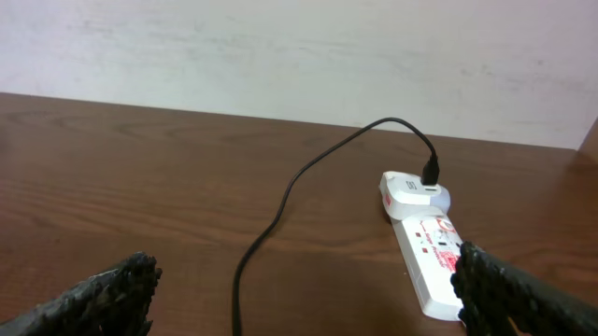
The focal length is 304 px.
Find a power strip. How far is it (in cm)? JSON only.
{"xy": [432, 254], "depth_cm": 29.8}
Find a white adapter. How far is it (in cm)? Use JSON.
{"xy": [407, 191], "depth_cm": 33.3}
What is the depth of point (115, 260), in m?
0.289
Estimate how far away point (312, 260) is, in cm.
31.0
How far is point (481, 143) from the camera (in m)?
0.598
